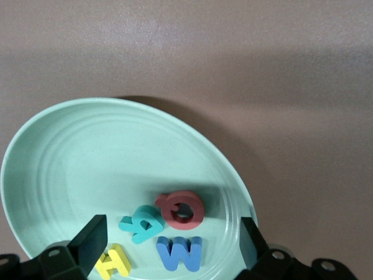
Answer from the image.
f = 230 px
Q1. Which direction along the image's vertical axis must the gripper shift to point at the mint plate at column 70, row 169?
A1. up

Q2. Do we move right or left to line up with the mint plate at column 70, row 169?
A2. left

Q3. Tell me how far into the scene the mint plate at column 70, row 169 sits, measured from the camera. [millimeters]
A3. approximately 184 mm

